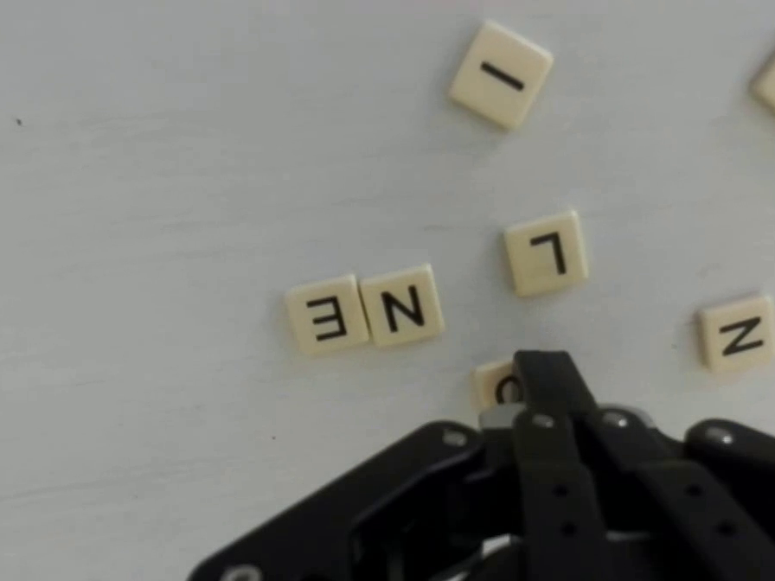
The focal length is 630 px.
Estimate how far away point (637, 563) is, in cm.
9.1
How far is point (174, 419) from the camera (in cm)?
17.4
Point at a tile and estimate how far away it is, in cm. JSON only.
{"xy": [507, 63], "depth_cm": 14.5}
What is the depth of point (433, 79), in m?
0.147
